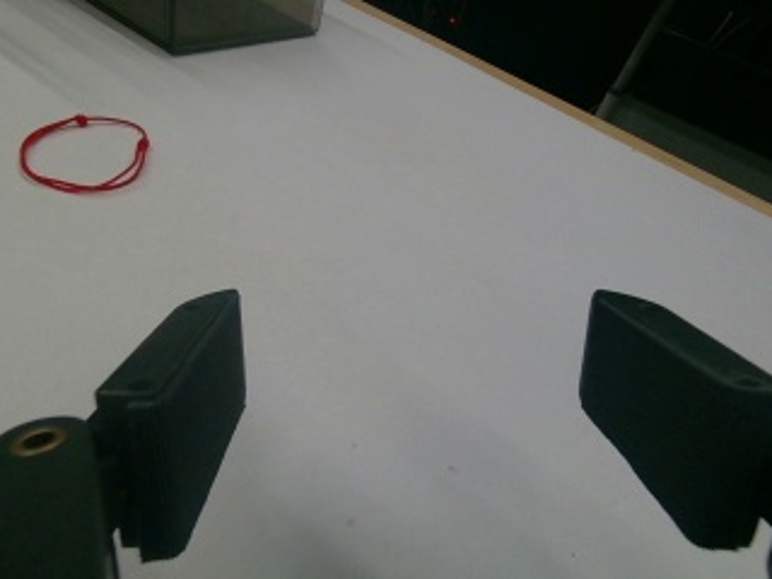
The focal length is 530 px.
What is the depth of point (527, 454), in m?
0.165
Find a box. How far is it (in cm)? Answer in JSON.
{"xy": [189, 27], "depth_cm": 30.8}
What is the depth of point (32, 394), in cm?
13.8
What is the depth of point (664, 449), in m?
0.079
